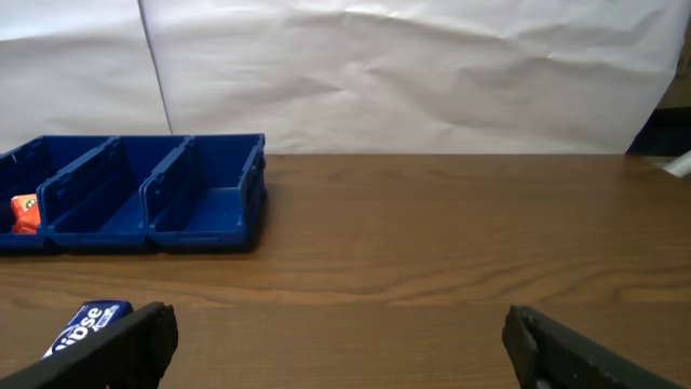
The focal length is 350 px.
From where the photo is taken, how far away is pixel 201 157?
474 mm

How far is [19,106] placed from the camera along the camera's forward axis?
22.35 inches

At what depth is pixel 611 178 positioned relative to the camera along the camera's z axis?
55.3cm

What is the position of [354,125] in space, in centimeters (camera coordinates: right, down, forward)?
(1.8, -11.9, 58.5)

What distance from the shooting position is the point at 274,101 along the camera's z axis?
561 mm

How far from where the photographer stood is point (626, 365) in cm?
6.6

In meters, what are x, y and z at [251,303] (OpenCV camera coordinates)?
(-0.084, 0.096, 0.322)

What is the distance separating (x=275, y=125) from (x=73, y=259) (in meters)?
0.329

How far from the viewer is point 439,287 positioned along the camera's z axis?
342 mm

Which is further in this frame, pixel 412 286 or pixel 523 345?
pixel 412 286

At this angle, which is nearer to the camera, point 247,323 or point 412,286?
point 247,323

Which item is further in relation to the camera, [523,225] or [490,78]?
[490,78]

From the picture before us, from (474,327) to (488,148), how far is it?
0.400 metres

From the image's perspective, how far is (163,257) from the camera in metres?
0.375

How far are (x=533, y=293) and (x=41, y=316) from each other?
447mm

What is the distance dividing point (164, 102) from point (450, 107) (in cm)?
46.0

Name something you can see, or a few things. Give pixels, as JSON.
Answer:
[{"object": "blue candy bar", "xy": [87, 325]}]

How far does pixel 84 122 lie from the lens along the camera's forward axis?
578 mm
